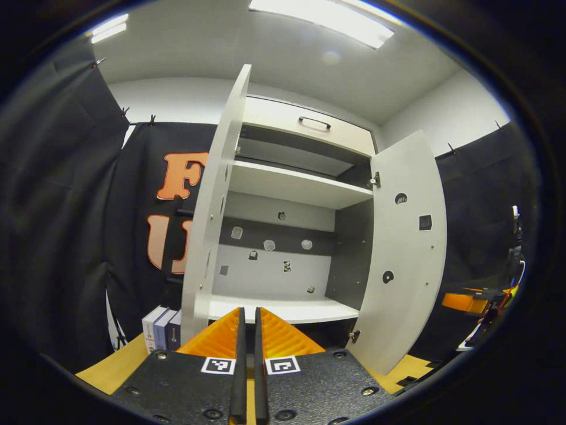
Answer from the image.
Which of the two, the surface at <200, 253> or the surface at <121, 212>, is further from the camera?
surface at <121, 212>

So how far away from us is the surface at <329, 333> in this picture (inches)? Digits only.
11

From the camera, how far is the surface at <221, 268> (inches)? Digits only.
12

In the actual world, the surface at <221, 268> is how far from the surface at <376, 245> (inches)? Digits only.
10

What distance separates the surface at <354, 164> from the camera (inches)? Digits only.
13

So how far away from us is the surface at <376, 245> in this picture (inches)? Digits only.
10

